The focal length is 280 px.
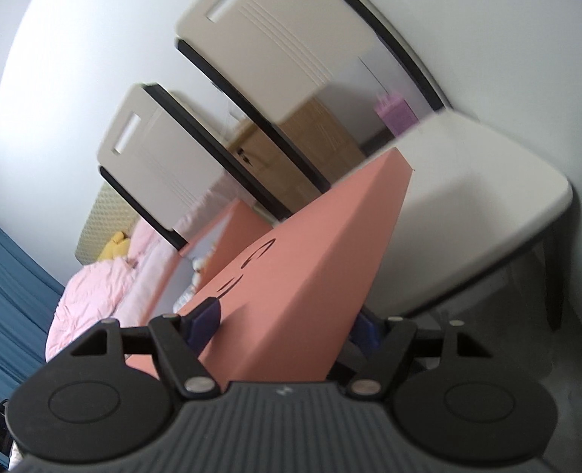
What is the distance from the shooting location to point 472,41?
0.216 meters

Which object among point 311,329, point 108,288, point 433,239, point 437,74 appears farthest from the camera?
point 108,288

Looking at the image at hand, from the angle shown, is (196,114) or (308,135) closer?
(308,135)

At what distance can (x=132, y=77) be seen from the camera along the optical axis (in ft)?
4.026

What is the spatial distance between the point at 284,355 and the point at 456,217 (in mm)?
293

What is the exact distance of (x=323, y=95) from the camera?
131.4cm

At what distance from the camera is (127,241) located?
1.670 m

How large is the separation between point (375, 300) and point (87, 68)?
6.385 feet

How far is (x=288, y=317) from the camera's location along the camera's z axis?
3.95 inches

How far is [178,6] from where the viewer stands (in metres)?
0.998

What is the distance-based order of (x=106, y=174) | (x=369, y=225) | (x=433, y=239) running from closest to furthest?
(x=369, y=225)
(x=433, y=239)
(x=106, y=174)

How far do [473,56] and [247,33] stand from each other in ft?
1.383

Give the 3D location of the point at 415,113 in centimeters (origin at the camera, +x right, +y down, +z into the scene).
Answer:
(50.8, -50.1, 99.2)

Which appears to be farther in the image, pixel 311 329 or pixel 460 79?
pixel 460 79

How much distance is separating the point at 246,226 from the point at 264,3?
48.3cm

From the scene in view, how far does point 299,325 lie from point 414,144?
48.0cm

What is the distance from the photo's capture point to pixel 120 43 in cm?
109.5

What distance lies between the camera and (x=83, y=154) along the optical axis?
151.7 cm

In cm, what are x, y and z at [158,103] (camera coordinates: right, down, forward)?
(-31.2, -31.7, 56.4)

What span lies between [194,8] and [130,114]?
0.315 metres

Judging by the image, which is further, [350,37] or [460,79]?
[350,37]

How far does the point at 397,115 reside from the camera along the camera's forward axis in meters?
1.037

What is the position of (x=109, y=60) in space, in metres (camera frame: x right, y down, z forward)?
(-1.046, -1.036, 1.151)
